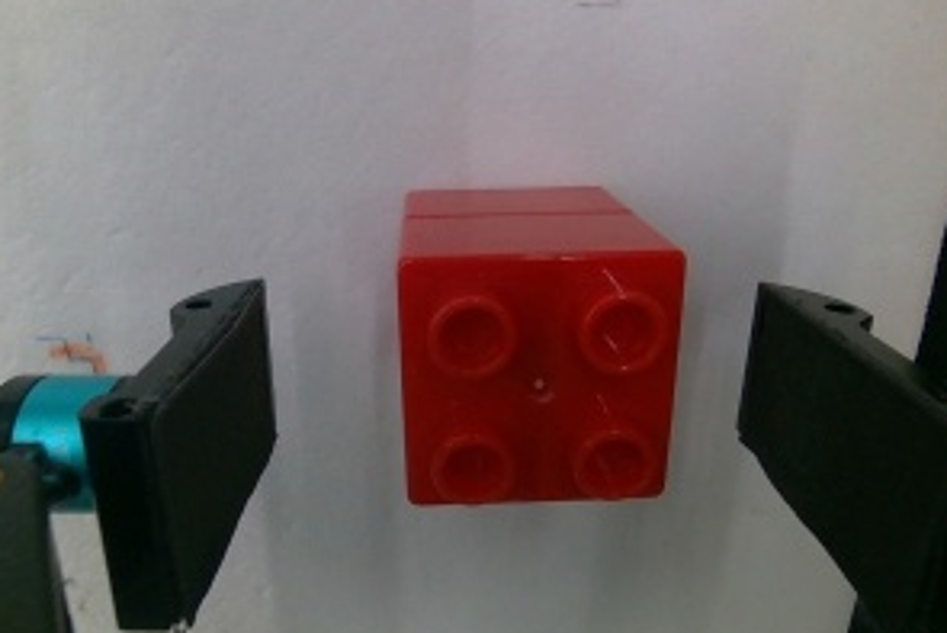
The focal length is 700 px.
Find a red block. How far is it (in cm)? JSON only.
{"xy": [540, 277], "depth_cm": 7.2}
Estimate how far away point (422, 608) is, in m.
0.137
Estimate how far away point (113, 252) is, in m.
0.116
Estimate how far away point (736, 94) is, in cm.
10.8
